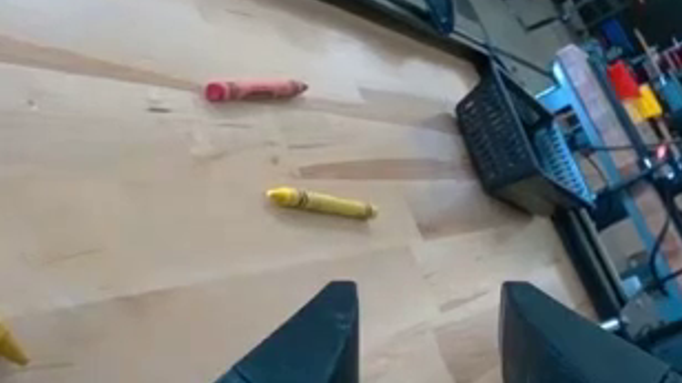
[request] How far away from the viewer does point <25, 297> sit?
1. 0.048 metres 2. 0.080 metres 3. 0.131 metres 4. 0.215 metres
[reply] 4
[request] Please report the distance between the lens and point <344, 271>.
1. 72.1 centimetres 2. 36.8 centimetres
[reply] 2
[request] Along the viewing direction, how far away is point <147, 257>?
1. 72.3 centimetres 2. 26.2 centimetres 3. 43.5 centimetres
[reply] 2
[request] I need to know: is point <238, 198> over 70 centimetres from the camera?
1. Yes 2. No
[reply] 2
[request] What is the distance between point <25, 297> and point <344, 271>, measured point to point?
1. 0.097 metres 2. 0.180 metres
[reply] 2
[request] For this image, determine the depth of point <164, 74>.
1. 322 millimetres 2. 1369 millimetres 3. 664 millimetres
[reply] 1
